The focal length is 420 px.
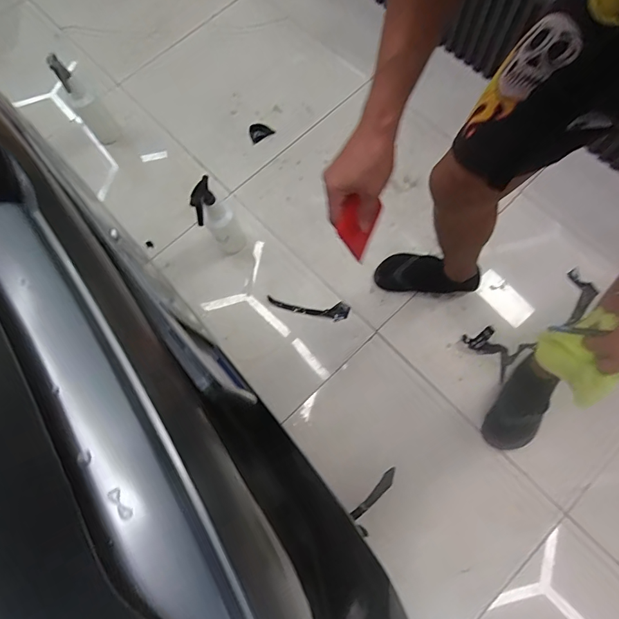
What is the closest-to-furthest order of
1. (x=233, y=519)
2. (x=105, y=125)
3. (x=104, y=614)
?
(x=104, y=614), (x=233, y=519), (x=105, y=125)

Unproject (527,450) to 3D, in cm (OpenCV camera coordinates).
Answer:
(52.1, 33.5, 100.2)

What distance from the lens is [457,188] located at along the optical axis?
67.1cm

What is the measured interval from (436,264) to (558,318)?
0.346m

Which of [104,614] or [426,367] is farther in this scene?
[426,367]

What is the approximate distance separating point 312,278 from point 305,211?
21.3 centimetres

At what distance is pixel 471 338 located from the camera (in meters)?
1.100

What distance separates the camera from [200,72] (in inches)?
55.42

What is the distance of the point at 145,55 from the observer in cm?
143.7

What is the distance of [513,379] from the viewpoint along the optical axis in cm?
103.9

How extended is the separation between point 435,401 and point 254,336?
48.8cm

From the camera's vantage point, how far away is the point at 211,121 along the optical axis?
1.349 meters

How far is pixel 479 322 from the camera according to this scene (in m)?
1.111

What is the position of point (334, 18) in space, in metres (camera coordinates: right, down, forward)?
(0.088, -1.005, 1.452)

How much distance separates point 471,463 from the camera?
101.0cm

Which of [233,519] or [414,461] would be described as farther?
[414,461]

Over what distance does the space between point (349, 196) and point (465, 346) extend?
71.3 cm

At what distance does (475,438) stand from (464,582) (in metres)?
0.314

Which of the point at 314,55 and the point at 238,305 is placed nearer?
the point at 238,305

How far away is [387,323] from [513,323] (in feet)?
1.065

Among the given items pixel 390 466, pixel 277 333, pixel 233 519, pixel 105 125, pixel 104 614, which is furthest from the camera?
pixel 105 125

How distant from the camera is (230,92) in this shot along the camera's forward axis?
1.367m

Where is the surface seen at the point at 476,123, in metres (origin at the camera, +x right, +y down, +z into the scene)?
(0.236, -0.263, 0.593)
